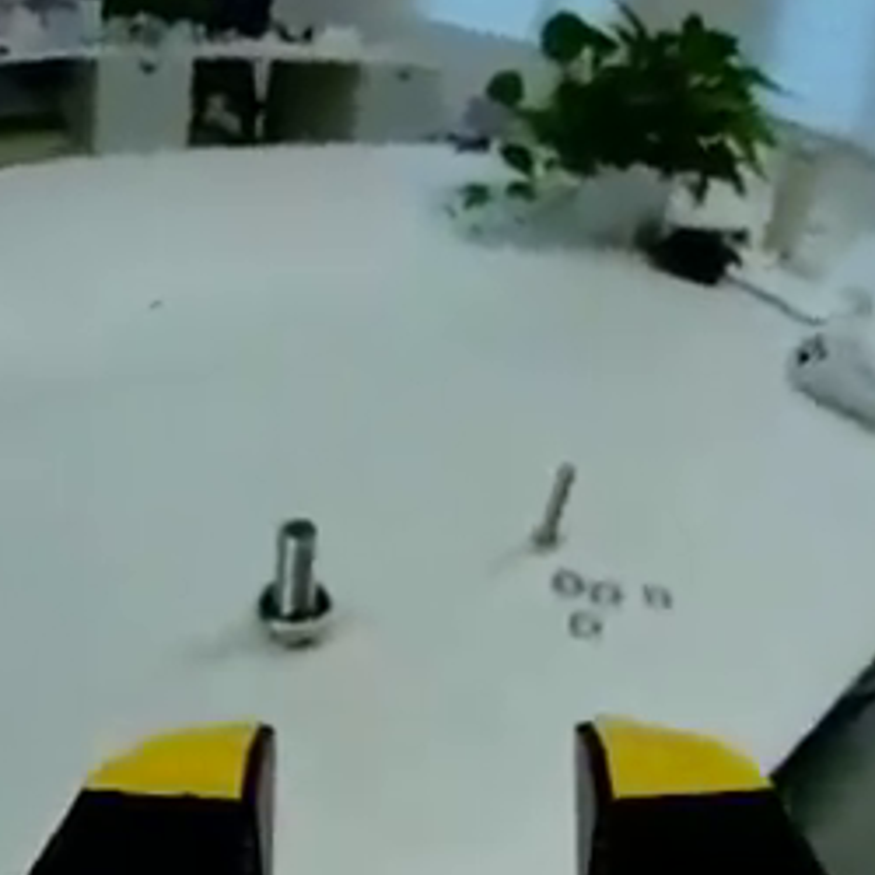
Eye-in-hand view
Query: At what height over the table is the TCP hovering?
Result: about 187 mm
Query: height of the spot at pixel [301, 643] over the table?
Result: about 0 mm
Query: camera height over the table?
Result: about 293 mm
